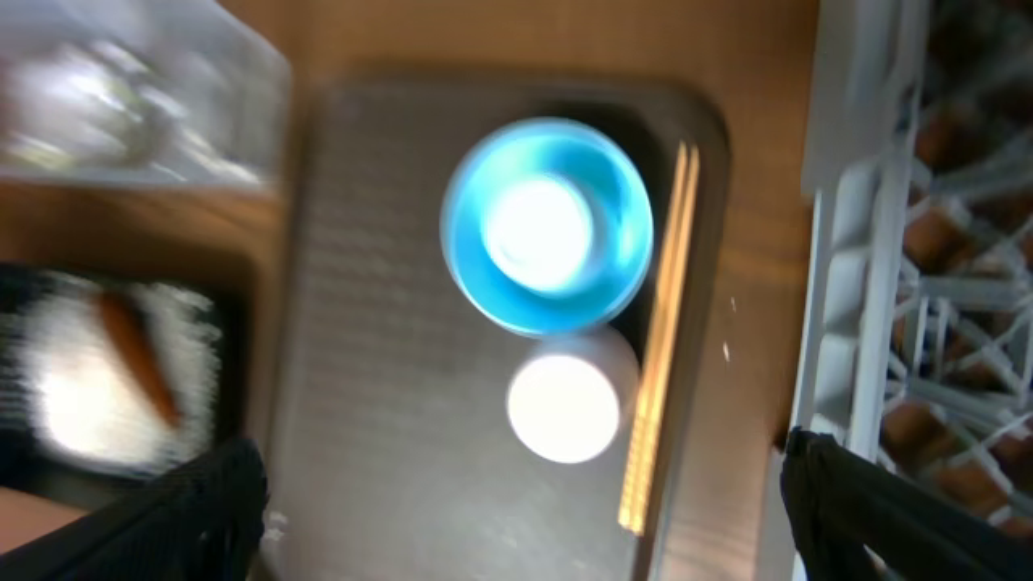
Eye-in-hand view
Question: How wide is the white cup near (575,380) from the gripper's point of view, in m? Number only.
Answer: 0.054

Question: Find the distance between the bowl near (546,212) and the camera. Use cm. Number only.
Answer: 25.5

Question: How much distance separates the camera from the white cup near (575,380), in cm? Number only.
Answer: 25.6

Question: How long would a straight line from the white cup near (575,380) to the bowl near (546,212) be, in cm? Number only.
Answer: 8.3

